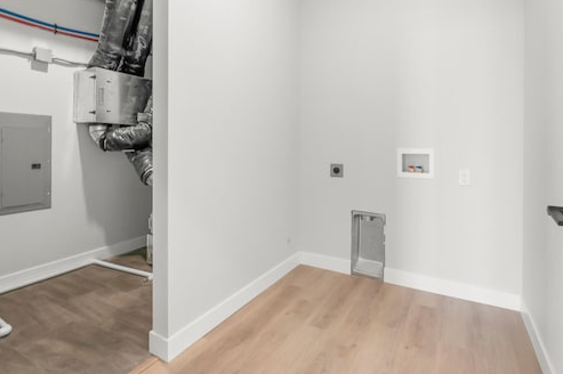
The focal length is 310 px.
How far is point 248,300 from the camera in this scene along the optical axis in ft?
7.74

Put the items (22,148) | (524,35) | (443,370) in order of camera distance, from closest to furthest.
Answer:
1. (443,370)
2. (524,35)
3. (22,148)

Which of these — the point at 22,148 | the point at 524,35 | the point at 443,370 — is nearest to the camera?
the point at 443,370

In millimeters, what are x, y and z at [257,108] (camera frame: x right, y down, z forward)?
(-182, -616, 2376)

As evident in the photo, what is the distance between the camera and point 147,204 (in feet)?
12.3

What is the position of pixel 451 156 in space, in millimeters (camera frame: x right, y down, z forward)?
(1300, -236, 2285)

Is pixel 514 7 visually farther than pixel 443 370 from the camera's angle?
Yes

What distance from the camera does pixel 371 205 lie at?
265cm

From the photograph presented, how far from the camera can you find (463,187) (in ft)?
7.45

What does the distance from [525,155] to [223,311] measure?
227cm

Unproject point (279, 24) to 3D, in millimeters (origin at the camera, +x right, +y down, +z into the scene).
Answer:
(-16, -1412, 2575)

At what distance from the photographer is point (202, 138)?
6.17 feet

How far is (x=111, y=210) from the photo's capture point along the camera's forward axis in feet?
11.2

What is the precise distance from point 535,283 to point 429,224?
2.44 feet

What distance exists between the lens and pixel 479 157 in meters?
2.19

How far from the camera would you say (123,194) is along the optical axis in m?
3.52

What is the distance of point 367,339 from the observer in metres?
1.90

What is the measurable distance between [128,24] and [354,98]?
207 centimetres

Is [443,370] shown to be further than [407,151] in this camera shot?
No

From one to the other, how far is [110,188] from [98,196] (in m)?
0.14

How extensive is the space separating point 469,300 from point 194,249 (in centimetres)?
201

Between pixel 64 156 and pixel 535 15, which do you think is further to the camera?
pixel 64 156

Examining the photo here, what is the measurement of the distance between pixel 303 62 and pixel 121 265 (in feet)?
8.74
